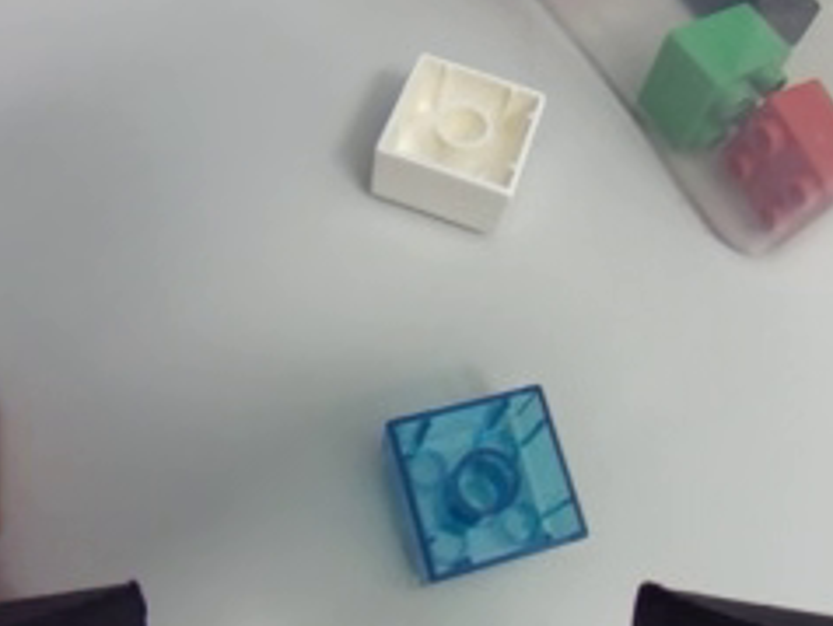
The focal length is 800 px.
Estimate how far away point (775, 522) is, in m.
0.174
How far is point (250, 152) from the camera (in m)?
0.190
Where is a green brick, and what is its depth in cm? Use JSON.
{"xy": [722, 57], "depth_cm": 15.8}
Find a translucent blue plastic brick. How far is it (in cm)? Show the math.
Position in the image: (481, 470)
Endpoints: (459, 405), (505, 563)
Span in pixels = √((505 − 459)² + (563 − 405)²) = 165 px
Real span ≈ 3.2 cm
Depth = focal length × real span / span in pixels = 800 × 3.2 / 165 = 15.5 cm
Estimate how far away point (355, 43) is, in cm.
20.4
